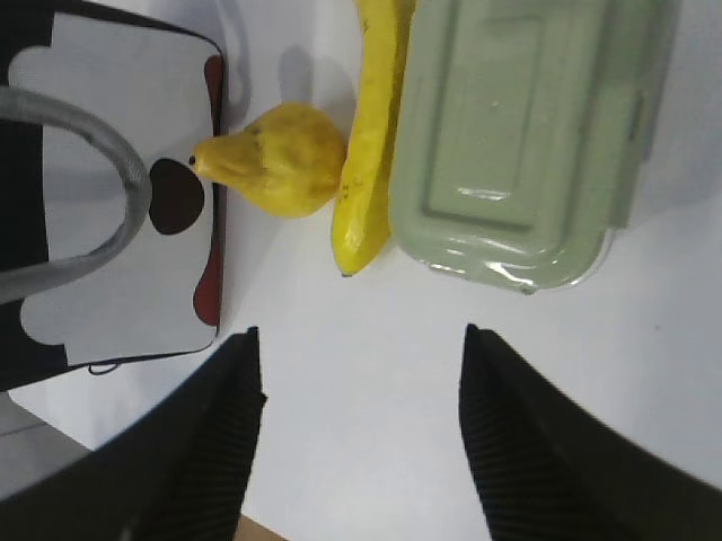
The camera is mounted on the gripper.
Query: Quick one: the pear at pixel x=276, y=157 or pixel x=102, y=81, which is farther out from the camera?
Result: Pixel x=102, y=81.
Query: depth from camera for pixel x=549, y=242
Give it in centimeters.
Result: 21.7 cm.
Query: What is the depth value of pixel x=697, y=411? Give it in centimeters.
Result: 24.2 cm.
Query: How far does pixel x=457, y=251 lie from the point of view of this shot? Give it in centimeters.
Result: 24.3 cm.
